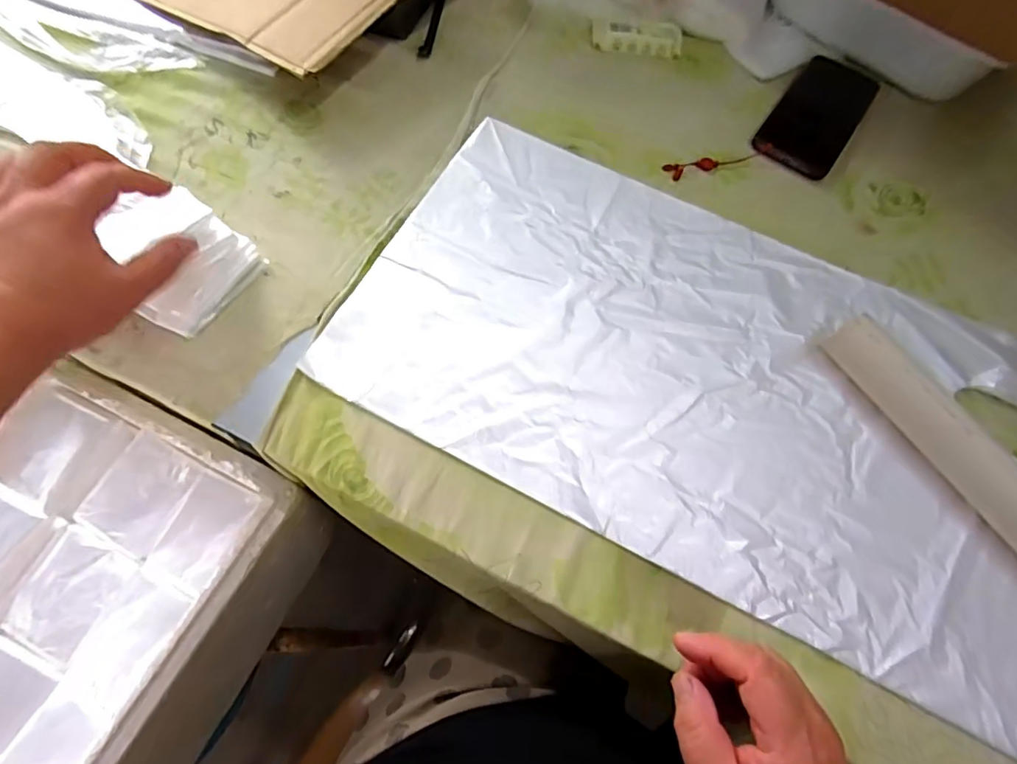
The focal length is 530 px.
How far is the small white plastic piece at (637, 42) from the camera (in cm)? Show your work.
Edges: (590, 38), (682, 41)
Real size parallel to the image plane ≈ 9.7 cm
Apparent size = √((682 − 590)² + (41 − 38)²) = 92 px
Distance from the camera = focal length × real size ÷ apparent size = 530 × 9.7 ÷ 92 = 55.9 cm
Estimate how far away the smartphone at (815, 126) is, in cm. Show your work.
Edges: (846, 65), (784, 166)
Real size parallel to the image plane ≈ 12.1 cm
Apparent size = √((846 − 784)² + (166 − 65)²) = 119 px
Distance from the camera = focal length × real size ÷ apparent size = 530 × 12.1 ÷ 119 = 53.9 cm
